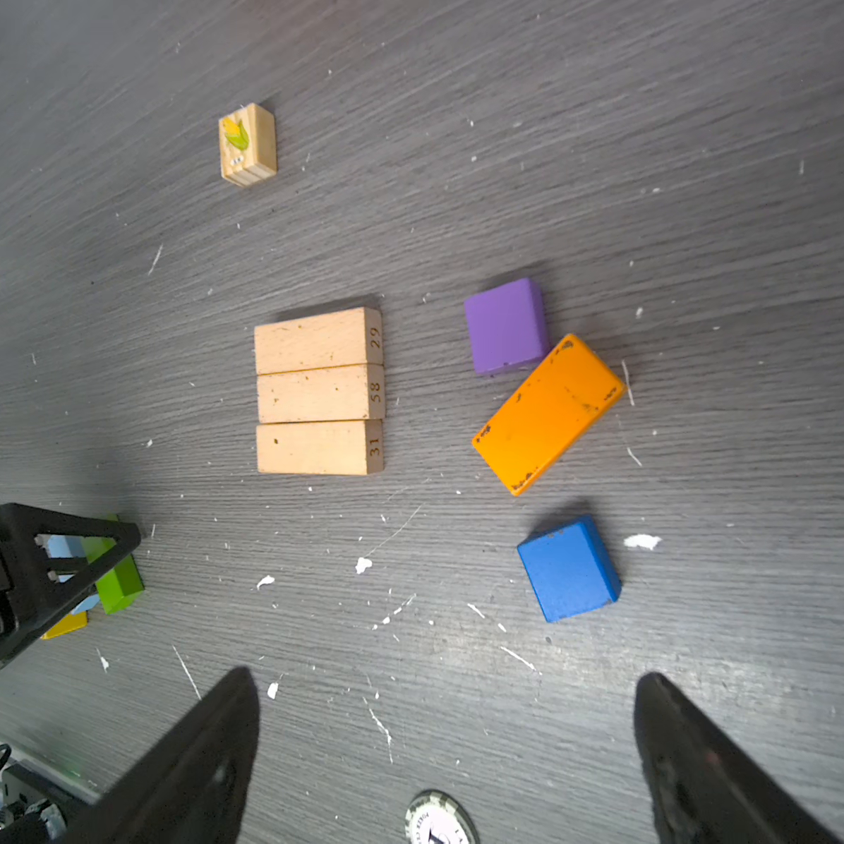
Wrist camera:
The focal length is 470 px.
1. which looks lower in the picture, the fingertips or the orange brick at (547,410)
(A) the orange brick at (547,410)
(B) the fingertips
B
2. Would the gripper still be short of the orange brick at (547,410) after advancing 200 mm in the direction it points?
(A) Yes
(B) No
B
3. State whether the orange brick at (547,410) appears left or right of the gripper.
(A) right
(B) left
A
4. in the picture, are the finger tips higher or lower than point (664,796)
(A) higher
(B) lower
A
